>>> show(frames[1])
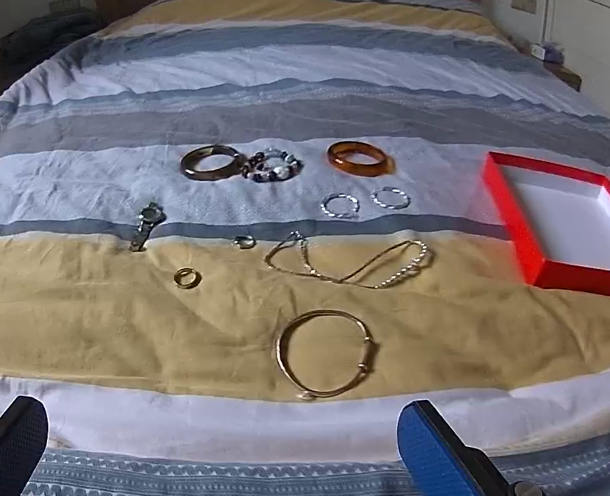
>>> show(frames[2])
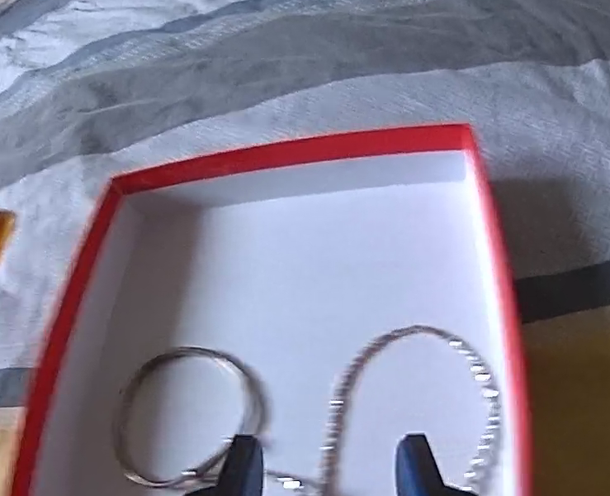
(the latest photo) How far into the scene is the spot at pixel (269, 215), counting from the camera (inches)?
11.1 in
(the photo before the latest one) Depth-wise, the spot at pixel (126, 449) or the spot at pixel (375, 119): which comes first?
The spot at pixel (126, 449)
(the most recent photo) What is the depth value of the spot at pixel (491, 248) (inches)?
8.0 in
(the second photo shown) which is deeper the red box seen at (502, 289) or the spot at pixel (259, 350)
The spot at pixel (259, 350)
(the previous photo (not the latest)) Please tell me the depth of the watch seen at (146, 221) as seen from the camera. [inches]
15.8 in
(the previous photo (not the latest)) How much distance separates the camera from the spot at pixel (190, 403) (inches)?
9.9 in
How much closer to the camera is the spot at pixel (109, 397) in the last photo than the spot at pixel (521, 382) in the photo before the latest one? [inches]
1.8 in
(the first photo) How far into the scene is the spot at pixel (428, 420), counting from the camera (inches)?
3.8 in
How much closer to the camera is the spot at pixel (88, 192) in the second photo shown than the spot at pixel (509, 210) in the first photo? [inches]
2.9 in
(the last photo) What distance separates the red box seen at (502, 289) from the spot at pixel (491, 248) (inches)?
1.1 in
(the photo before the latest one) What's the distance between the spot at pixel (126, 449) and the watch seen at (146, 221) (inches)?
9.6 in
